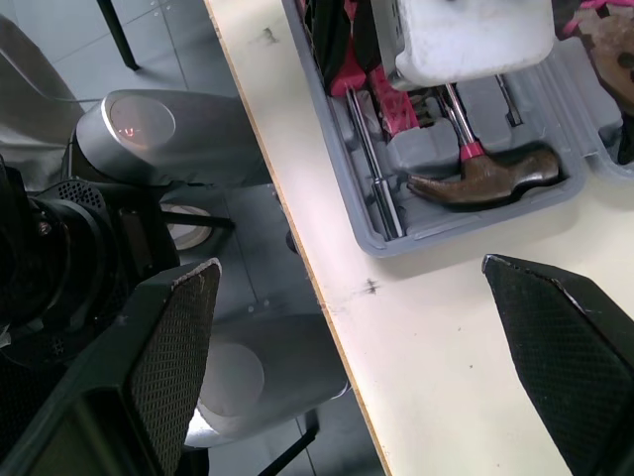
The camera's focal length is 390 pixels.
(1) How much distance separates the camera from the floor seen at (167, 51)?
[A] 110 centimetres
[B] 295 centimetres
[C] 180 centimetres
[D] 483 centimetres
Solution: A
(2) Tell me the distance from the viewpoint to the surface at (541, 36).
[A] 10 centimetres
[B] 15 centimetres
Solution: A
(3) Estimate depth: the surface at (237, 375).
[A] 116 centimetres
[B] 60 centimetres
[C] 31 centimetres
[D] 16 centimetres
Solution: C
(4) how far between the floor seen at (167, 51) and the surface at (443, 347)
[A] 67 centimetres
[B] 37 centimetres
[C] 119 centimetres
Solution: C
(5) Depth-wise, the surface at (443, 347) or the surface at (182, 357): which comes first?
[A] the surface at (443, 347)
[B] the surface at (182, 357)
Solution: B
(6) i need the depth for the surface at (508, 143)
[A] 11 centimetres
[B] 20 centimetres
[C] 6 centimetres
[D] 37 centimetres
Solution: B
(7) Distance, the surface at (182, 357) to the surface at (508, 143)?
[A] 39 centimetres
[B] 20 centimetres
Solution: B
